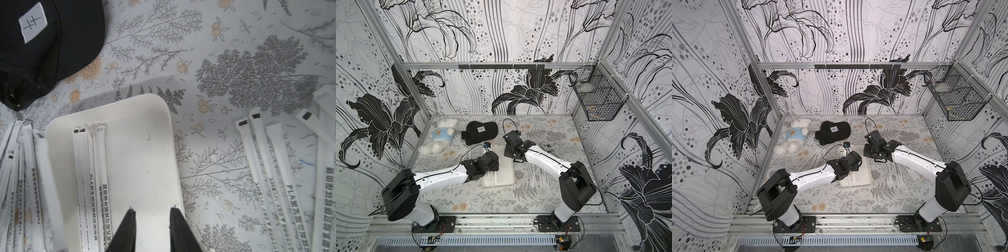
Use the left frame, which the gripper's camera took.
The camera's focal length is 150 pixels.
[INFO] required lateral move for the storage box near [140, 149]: Left
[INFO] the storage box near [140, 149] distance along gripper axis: 0.12m
